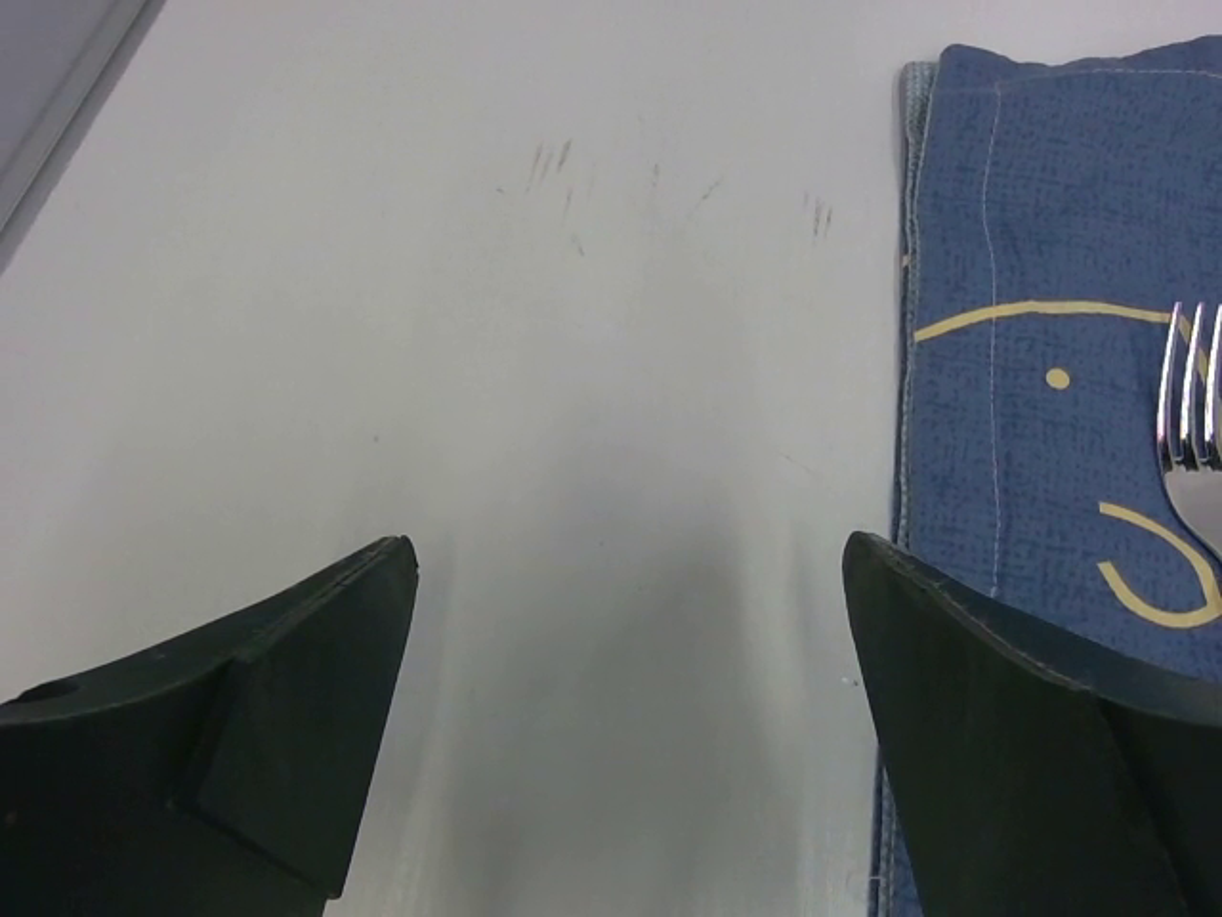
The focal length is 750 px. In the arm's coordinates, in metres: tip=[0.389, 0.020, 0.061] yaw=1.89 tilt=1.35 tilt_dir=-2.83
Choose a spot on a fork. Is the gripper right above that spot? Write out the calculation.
Fork: at (1190, 438)
Spot straight below the gripper: (624, 614)
Error right in the image ≈ 0.155 m
Error up in the image ≈ 0.047 m
Image right, in the arm's axes = (cos(yaw), sin(yaw)) = (cos(1.89), sin(1.89)) = (-0.314, 0.949)
Image up, in the arm's axes = (-sin(yaw), cos(yaw)) = (-0.949, -0.314)
Move = error right × image right + error up × image up = 0.155 × (-0.314, 0.949) + 0.047 × (-0.949, -0.314) = (-0.093, 0.132) m
New position = tip + move = (0.389, 0.020) + (-0.093, 0.132) = (0.296, 0.152) m
Distance to move = √((-0.093)² + 0.132²) = 0.161 m
Lined up (within 0.02 m)? 0.161 ≥ 0.02, so no
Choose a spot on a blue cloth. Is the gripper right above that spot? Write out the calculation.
Blue cloth: at (1062, 186)
Spot straight below the gripper: (624, 614)
Error right in the image ≈ 0.140 m
Error up in the image ≈ 0.135 m
Image right, in the arm's axes = (cos(yaw), sin(yaw)) = (cos(1.89), sin(1.89)) = (-0.314, 0.949)
Image up, in the arm's axes = (-sin(yaw), cos(yaw)) = (-0.949, -0.314)
Move = error right × image right + error up × image up = 0.140 × (-0.314, 0.949) + 0.135 × (-0.949, -0.314) = (-0.172, 0.090) m
New position = tip + move = (0.389, 0.020) + (-0.172, 0.090) = (0.217, 0.110) m
Distance to move = √((-0.172)² + 0.090²) = 0.194 m
Lined up (within 0.02 m)? 0.194 ≥ 0.02, so no
